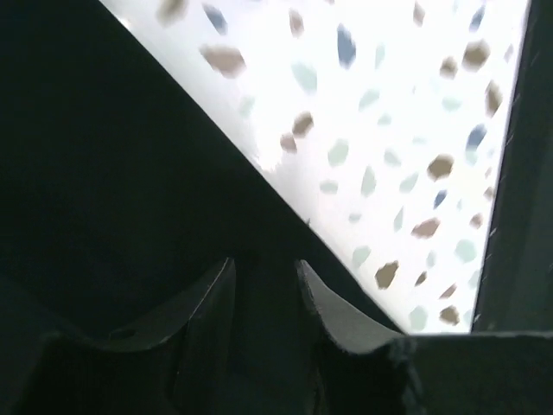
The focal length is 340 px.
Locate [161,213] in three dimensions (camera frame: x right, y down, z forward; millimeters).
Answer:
(-60, 2, 167)

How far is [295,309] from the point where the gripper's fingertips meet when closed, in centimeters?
6.5

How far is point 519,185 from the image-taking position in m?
0.23

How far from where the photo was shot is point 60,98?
14.5cm

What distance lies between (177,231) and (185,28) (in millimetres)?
98

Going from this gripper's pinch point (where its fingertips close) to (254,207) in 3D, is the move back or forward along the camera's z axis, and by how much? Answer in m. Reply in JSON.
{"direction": "forward", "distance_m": 0.033}

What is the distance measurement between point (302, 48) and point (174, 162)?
88 millimetres

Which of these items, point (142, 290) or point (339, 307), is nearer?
point (339, 307)

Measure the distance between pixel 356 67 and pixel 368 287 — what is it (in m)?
0.13

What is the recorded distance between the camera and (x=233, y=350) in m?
0.20

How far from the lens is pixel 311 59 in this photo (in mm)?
178

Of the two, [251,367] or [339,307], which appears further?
[251,367]

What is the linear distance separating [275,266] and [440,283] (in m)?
0.12

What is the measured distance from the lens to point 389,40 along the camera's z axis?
188 millimetres

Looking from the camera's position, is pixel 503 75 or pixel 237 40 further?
pixel 503 75

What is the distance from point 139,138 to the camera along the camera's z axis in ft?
0.52

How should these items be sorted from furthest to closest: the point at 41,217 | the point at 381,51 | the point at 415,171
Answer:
the point at 415,171, the point at 381,51, the point at 41,217

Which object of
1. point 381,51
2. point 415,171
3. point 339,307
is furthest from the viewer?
point 415,171

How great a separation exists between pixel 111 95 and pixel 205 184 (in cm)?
5.8

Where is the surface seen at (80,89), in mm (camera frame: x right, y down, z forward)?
(-89, -53, 146)

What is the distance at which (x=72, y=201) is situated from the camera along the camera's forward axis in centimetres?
15.5

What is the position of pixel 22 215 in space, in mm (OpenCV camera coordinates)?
(-118, 2, 151)

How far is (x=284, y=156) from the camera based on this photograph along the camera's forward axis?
184 mm

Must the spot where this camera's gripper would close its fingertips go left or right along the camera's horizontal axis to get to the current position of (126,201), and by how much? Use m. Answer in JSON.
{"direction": "left", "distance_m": 0.067}

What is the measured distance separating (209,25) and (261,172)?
7.6 centimetres

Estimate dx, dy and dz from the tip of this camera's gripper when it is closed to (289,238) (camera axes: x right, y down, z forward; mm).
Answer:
(13, -9, 42)

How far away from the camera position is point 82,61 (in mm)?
144
